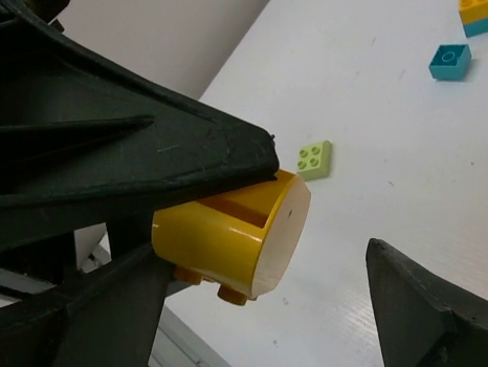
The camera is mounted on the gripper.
Question: If a cover slid in from the right edge of the image, would the yellow brick at <477, 6> be hidden after or before the pale green lego at <313, 163>?
Answer: Before.

Question: To approach the pale green lego at <313, 163> from the side away from the yellow brick at <477, 6>, do I come in from the left or right, in the camera view?
Answer: Left.

